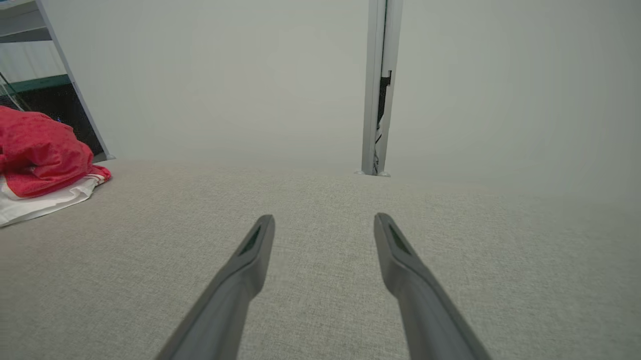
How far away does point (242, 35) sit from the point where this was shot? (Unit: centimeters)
~59.6 centimeters

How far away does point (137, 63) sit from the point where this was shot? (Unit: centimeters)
~70.4 centimeters

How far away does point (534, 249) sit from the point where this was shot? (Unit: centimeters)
~25.0 centimeters

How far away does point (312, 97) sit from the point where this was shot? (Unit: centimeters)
~62.6 centimeters

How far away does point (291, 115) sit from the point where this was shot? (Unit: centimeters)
~66.2 centimeters

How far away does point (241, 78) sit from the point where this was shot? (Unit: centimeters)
~65.0 centimeters

